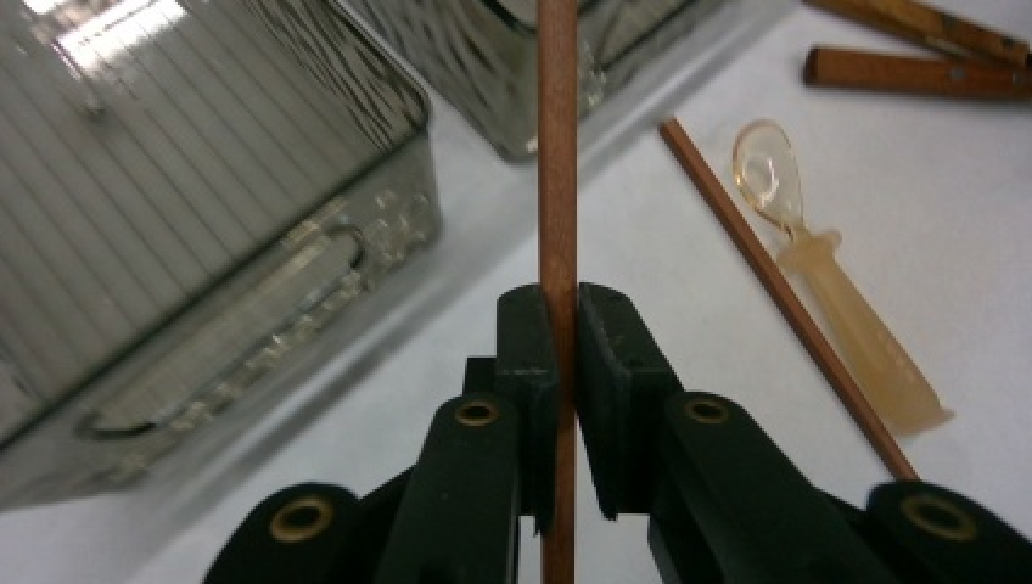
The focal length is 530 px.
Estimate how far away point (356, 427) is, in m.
0.187
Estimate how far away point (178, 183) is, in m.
0.205
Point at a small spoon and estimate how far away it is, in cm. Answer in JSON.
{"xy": [896, 390], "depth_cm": 18.9}
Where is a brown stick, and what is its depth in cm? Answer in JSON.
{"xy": [836, 373], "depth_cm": 19.9}
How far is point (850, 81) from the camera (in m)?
0.228
